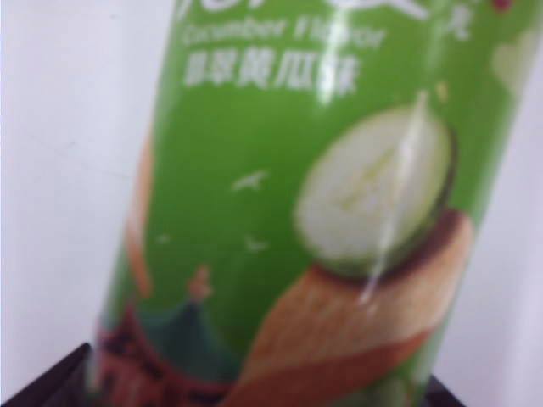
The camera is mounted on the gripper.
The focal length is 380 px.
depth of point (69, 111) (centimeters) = 12.0
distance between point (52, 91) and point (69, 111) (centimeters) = 0.8
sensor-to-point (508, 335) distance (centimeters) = 11.8
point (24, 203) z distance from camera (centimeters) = 12.5
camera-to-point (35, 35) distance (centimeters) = 11.8
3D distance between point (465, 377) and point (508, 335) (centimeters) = 1.9
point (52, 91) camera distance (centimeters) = 12.0
